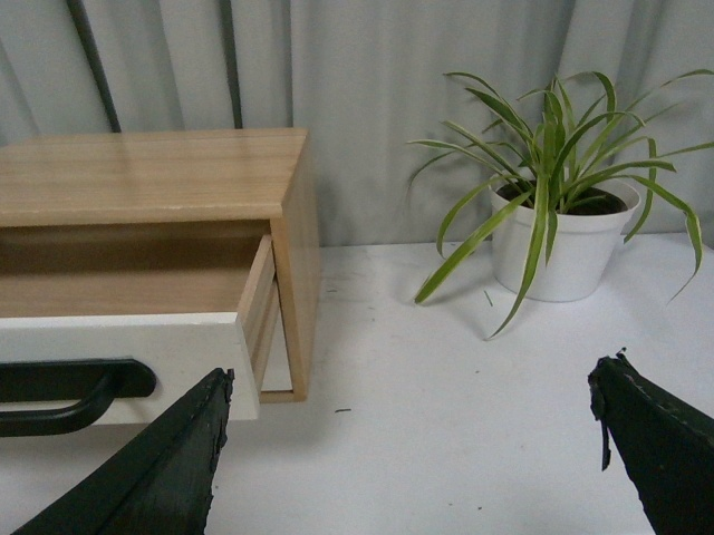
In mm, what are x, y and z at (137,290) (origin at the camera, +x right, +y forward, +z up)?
(-187, 375, -15)

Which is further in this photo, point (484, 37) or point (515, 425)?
point (484, 37)

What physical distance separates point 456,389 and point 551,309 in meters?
0.194

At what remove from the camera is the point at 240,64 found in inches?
21.55

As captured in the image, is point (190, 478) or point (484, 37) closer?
point (190, 478)

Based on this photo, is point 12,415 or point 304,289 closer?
point 12,415

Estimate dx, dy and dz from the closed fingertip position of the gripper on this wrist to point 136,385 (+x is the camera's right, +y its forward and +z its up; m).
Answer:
(-0.130, 0.143, -0.039)

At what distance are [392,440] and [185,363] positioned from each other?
0.222 metres

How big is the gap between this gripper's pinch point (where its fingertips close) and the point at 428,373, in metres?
0.381

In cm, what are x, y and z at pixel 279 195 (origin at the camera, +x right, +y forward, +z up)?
(-5.9, 33.9, 5.9)

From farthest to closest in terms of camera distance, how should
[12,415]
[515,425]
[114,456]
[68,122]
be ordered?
[68,122] → [515,425] → [12,415] → [114,456]

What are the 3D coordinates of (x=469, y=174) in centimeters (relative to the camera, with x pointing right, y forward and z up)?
(16.2, 64.4, 14.3)

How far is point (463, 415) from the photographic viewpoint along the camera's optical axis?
41.8cm

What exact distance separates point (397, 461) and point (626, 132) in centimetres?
49.7

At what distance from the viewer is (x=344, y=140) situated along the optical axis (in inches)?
24.13

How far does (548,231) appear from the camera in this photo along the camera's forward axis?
0.460 meters

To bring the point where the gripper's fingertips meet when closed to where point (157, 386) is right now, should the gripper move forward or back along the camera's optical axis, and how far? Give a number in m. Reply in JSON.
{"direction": "forward", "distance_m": 0.147}

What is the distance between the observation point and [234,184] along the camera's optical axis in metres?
0.362

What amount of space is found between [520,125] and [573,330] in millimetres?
275

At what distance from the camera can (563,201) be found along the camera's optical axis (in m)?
0.565

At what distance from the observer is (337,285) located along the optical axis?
0.616 meters

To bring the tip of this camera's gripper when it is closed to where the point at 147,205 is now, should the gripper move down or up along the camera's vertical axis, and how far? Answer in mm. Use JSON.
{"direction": "up", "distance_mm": 72}

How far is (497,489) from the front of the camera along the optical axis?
35.2 centimetres

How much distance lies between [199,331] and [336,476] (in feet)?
0.672

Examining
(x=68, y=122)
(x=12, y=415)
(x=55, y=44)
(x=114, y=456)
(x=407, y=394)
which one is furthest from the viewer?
(x=68, y=122)

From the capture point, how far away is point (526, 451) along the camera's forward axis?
1.252 feet

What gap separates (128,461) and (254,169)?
354 millimetres
